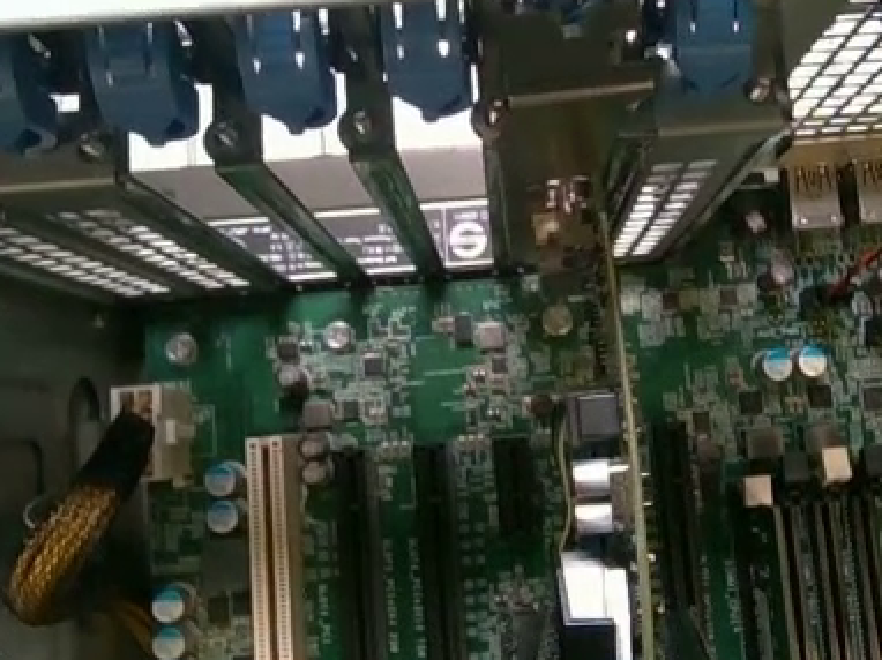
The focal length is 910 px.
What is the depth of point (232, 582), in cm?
22.9
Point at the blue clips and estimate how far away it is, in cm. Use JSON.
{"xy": [292, 65], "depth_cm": 12.6}
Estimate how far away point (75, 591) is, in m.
0.175
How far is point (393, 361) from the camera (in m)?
0.242
